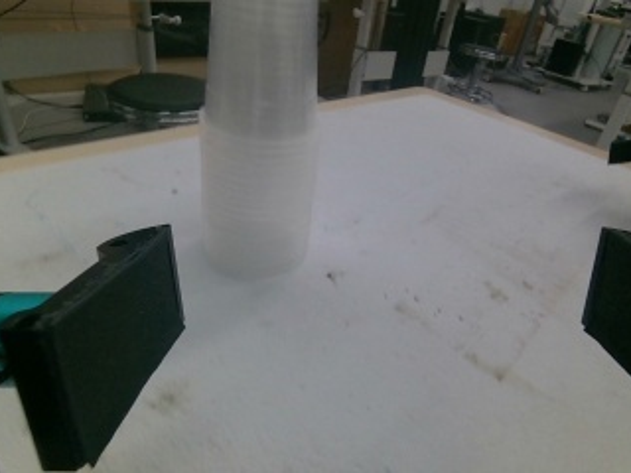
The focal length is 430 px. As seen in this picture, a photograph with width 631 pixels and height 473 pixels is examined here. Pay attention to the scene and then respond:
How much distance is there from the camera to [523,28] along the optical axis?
4.262 meters

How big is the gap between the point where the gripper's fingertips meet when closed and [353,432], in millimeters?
117

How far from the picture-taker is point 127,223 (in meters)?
0.311

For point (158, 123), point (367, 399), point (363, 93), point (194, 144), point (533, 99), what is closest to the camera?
point (367, 399)

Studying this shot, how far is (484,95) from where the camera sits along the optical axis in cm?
299.8

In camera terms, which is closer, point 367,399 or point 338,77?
point 367,399

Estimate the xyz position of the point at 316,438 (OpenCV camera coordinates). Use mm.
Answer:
(1, 91, 191)

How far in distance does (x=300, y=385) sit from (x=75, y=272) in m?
0.153

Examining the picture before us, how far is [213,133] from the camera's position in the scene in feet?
0.774

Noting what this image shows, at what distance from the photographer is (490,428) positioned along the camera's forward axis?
204 millimetres

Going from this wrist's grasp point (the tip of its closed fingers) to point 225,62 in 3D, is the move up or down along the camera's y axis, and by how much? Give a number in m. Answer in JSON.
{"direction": "up", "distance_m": 0.094}

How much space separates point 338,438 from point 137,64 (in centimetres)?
195.5

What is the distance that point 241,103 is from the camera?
0.221 meters

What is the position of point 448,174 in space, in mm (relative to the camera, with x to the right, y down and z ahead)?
(144, -67, 454)

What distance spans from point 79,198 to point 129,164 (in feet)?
0.214

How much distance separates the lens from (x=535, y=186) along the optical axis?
45.8cm

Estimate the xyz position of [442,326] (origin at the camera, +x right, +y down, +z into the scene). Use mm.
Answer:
(79, 55, 260)

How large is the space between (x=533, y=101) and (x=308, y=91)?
383.1 cm

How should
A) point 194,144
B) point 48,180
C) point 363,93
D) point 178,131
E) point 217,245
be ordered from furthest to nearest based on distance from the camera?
point 363,93, point 178,131, point 194,144, point 48,180, point 217,245

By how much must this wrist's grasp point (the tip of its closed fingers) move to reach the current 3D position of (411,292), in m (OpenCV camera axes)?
(0.047, 0.030, 0.170)

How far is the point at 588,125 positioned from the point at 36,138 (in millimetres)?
3428

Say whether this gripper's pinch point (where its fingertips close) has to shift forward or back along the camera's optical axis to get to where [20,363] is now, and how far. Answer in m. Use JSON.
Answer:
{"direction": "back", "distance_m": 0.055}

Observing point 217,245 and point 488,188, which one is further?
point 488,188

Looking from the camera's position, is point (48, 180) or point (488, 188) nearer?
point (48, 180)

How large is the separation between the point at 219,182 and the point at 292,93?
0.214ft

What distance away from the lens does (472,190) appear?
1.401 ft

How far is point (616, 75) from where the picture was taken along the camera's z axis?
456.1 cm
